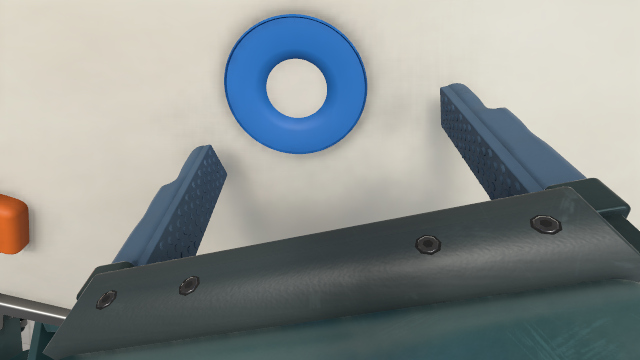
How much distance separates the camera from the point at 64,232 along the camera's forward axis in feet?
0.733

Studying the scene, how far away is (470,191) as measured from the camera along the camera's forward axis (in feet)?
0.663

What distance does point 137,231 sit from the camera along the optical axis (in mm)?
109

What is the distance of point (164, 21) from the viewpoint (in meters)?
0.141

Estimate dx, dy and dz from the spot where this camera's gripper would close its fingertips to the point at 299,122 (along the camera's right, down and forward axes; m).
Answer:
(-0.013, -0.009, 0.018)

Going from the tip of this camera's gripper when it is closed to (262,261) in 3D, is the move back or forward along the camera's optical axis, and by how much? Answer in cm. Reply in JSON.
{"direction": "back", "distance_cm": 8.5}

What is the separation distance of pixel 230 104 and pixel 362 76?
69mm

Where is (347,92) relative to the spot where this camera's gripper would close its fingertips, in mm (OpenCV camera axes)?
(12, -22, 5)

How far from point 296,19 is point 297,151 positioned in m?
0.068

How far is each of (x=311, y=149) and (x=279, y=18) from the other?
69 mm

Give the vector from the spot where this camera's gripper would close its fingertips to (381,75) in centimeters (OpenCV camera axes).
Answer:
(2.9, -3.1, 0.5)

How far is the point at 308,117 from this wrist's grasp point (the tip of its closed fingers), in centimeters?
2.3

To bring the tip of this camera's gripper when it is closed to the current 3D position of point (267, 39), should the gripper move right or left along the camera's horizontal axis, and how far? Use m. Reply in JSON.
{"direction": "left", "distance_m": 0.026}

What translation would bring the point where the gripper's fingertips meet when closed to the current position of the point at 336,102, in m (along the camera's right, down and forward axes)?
(0.007, -0.018, 0.009)

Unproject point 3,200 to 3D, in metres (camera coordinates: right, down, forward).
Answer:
(-0.205, 0.013, 0.199)

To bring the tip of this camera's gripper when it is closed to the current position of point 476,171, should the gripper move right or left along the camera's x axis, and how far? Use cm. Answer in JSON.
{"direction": "right", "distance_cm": 5.5}

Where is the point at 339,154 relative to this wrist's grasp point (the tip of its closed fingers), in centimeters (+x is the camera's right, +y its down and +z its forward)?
(1.0, 0.7, 3.3)

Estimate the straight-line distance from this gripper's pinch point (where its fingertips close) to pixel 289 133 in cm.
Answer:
2.7

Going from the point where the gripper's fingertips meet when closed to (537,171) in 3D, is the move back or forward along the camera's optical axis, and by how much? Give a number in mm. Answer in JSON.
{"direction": "back", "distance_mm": 69}

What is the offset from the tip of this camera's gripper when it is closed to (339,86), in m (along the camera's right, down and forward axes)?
(0.008, -0.025, 0.004)
